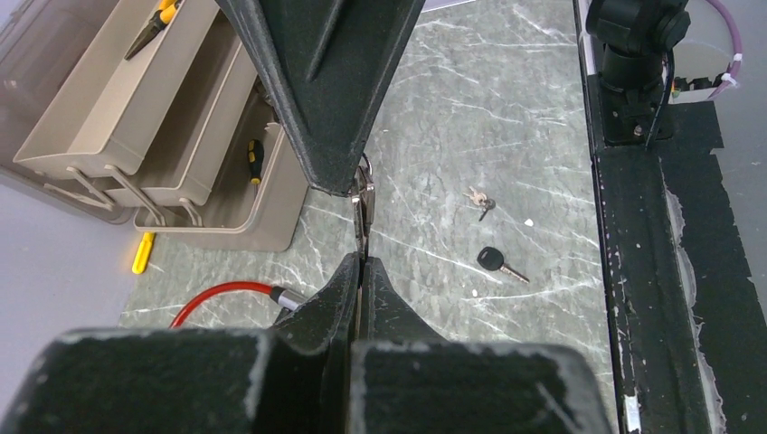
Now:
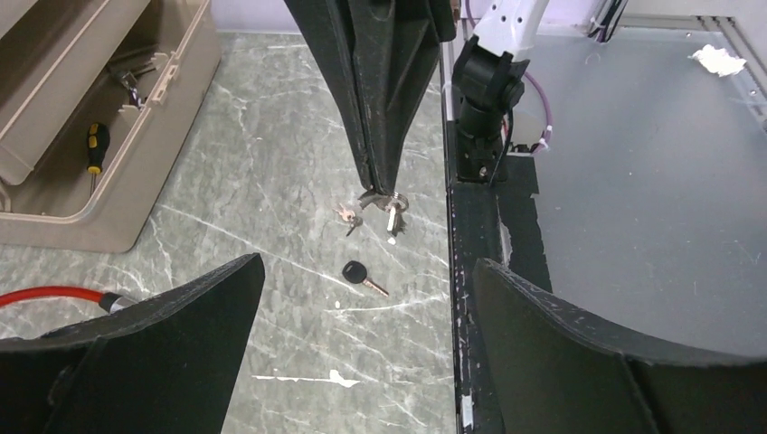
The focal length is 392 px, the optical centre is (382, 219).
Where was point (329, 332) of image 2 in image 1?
[468, 321]
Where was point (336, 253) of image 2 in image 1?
[469, 240]
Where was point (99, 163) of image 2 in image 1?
[258, 174]
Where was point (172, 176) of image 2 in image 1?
hidden
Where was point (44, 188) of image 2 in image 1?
[224, 200]
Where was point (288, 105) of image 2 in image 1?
[409, 91]
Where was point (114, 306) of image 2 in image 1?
[281, 298]
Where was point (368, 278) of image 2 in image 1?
[506, 265]
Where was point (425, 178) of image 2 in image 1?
[564, 148]
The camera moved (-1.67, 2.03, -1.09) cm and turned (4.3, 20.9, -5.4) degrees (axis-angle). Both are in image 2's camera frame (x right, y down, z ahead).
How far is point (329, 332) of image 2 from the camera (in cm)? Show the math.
Same point in image 1: (468, 321)
Lens distortion: small
Without the rotation = (468, 321) rotated by (-4.3, -20.9, 5.4) degrees = (312, 353)
Disparity in y = 353 - 332 = 21 px
Pixels from centre = 353 - 219 = 134 px
Depth = (focal length × move down - pixels from centre × move ahead) / disparity = (392 × 2.03 - 134 × (-1.09)) / 21 = (795.76 - (-146.06)) / 21 = 941.82 / 21 = 44.8 cm
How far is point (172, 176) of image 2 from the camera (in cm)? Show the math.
Same point in image 1: hidden, so can't triangulate
Depth ≈ 55.3 cm
